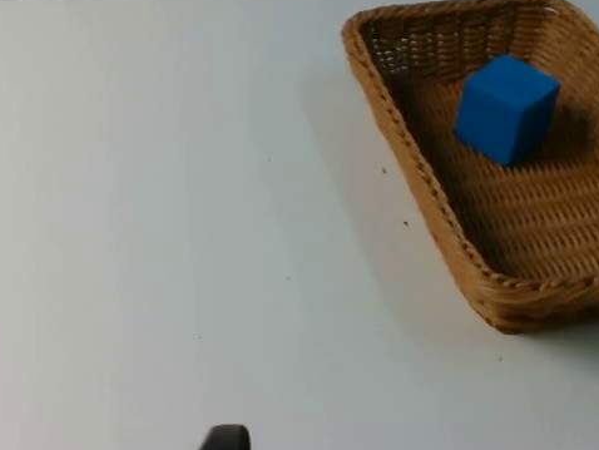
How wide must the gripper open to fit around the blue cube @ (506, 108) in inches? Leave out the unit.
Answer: 2.8
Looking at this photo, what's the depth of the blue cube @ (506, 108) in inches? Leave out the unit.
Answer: 21.2
